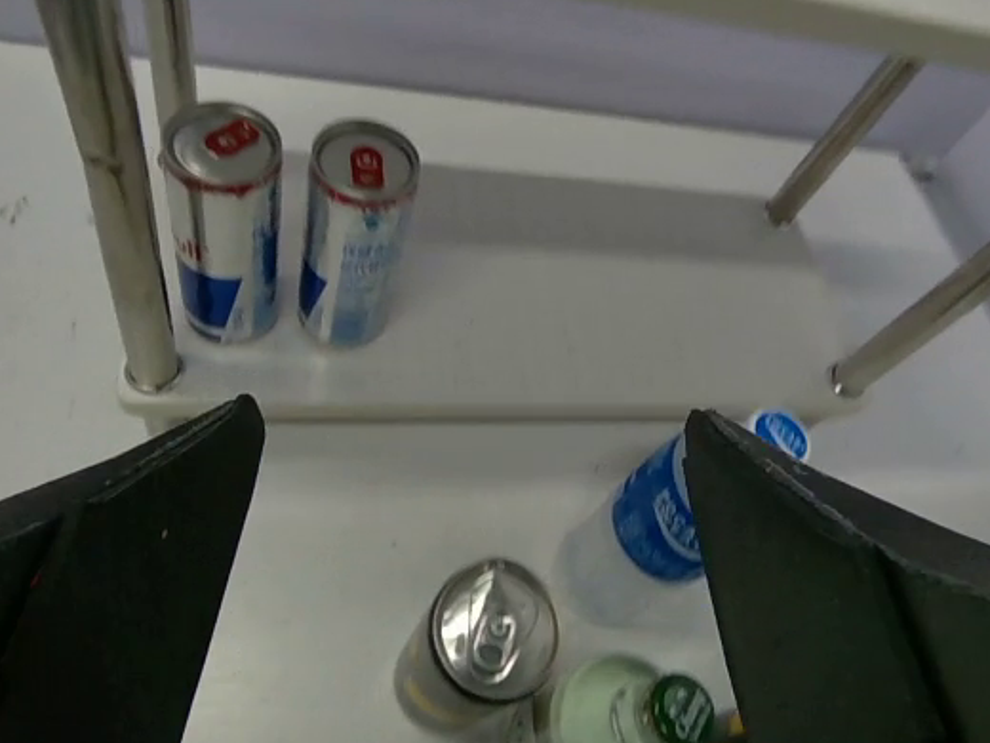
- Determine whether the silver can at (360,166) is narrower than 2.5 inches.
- yes
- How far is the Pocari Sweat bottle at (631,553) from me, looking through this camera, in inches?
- From the viewpoint of this photo, the Pocari Sweat bottle at (631,553) is 15.5 inches away.
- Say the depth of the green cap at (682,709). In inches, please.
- Seen from the camera, the green cap at (682,709) lies at a depth of 11.3 inches.
